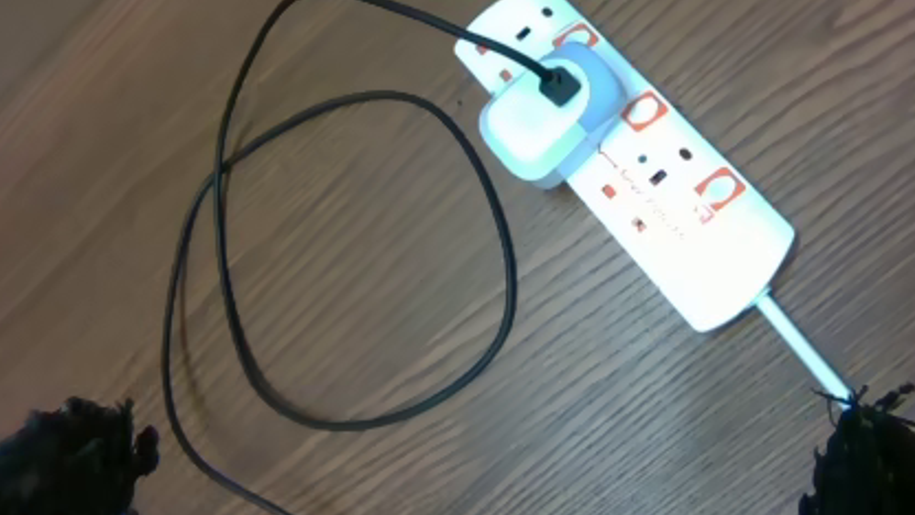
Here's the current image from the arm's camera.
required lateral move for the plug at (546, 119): right
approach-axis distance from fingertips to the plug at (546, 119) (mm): 249
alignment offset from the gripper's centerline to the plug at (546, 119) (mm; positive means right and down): [28, 44]
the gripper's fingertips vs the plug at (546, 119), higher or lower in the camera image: lower
